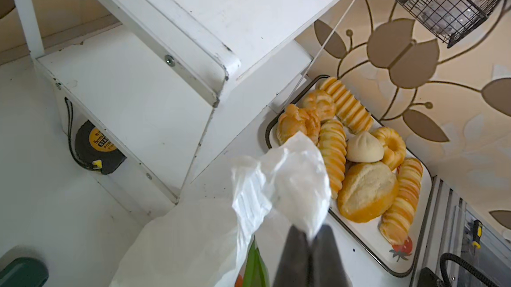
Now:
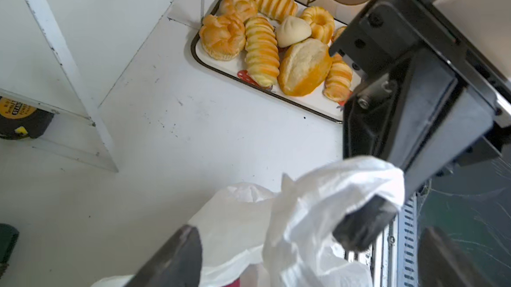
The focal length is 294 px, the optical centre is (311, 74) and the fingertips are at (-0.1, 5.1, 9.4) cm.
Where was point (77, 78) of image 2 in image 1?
[195, 166]
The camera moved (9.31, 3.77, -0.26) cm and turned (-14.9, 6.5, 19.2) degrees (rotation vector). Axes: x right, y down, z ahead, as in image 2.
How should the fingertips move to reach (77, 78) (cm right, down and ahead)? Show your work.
Same point in image 1: (195, 166)
Lens distortion: small
Without the rotation = (195, 166) rotated by (14.9, -6.5, -19.2) degrees = (188, 128)
Parallax in x = 188 - 77 = 111 px
Pixels from centre = 188 - 311 = -123 px
Depth = (focal length * move right - pixels from centre * move ahead) / parallax = (294 * 9.31 - (-123) * (-0.26)) / 111 = (2737.14 - 31.98) / 111 = 2705.16 / 111 = 24.4 cm
Right of the camera ≈ -19.6 cm
Down from the camera ≈ 0.3 cm
Offset = (right, down, depth) - fingertips = (-19.6, 0.3, 24.4) - (-0.1, 5.1, 9.4) = (-19.5, -4.8, 15.0) cm
Would closing now pinch that exact spot? no
